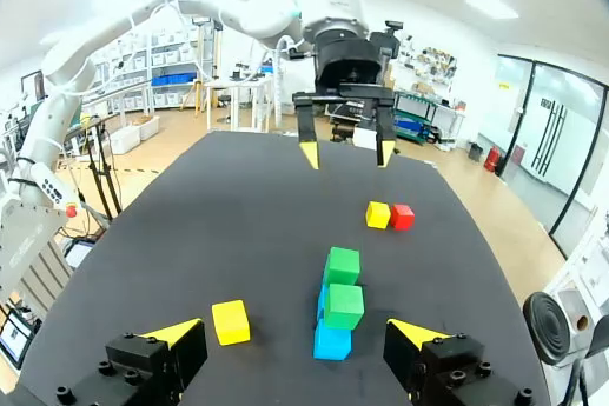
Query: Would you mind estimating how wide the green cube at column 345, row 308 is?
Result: 3.3 cm
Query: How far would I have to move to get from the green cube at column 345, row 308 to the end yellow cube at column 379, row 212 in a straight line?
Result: 22.0 cm
